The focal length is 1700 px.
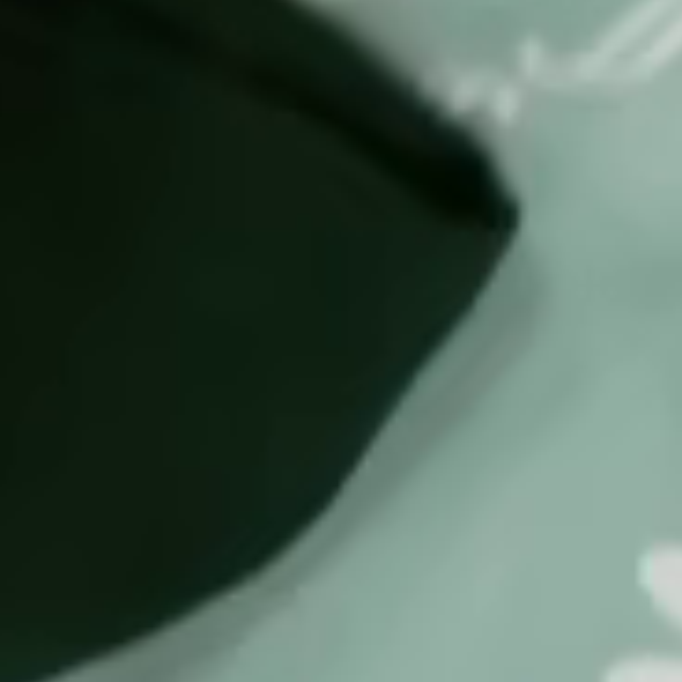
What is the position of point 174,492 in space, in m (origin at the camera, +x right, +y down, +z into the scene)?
(-0.027, 0.025, 0.276)

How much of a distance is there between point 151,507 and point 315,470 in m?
0.029

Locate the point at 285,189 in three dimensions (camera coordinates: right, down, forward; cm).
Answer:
(-0.8, -2.2, 25.5)

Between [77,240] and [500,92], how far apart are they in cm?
7.0

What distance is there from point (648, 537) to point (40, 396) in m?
0.100

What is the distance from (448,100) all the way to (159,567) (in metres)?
0.092

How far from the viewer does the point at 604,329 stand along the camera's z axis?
0.814ft

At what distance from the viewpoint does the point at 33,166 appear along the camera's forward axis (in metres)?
0.265

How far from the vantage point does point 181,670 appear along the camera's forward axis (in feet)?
0.949

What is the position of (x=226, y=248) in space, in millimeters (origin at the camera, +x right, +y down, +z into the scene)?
(-17, -14, 260)

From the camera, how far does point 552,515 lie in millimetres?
258

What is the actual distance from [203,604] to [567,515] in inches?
2.58

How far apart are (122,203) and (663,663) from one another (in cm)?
10.9

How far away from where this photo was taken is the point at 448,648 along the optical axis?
271 millimetres

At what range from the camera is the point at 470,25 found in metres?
0.241

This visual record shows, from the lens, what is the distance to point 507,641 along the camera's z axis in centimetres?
26.7

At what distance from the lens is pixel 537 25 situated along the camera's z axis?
9.37 inches

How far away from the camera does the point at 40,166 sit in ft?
0.867
